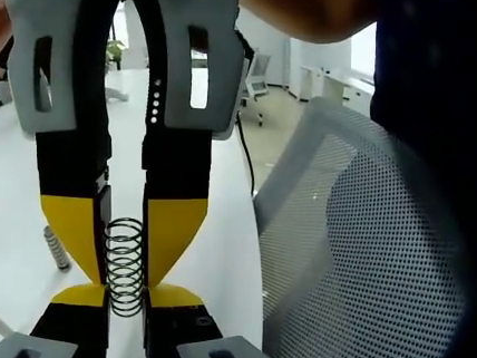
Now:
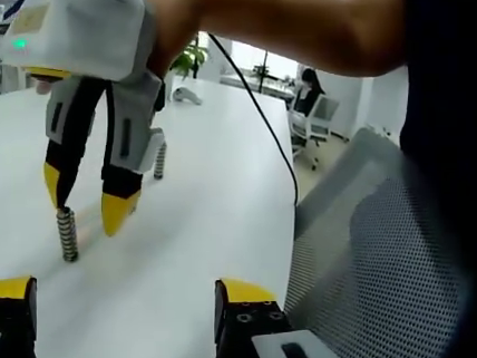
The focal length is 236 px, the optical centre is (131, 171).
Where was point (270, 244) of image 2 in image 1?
[232, 262]
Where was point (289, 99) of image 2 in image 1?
hidden
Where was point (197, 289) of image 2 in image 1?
hidden
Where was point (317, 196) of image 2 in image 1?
[275, 184]
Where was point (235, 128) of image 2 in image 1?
hidden
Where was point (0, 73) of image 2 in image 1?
out of view
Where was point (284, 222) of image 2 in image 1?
[244, 226]
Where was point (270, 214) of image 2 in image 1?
[225, 221]
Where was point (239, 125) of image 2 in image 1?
hidden
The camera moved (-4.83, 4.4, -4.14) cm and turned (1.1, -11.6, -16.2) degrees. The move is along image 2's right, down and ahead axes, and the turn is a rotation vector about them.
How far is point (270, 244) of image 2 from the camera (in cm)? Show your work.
Same point in image 1: (232, 262)
Lens distortion: too large to triangulate
Depth by eye ≈ 23.3 cm
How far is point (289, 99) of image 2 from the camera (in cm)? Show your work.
Same point in image 1: hidden, so can't triangulate
Depth by eye ≈ 285.5 cm
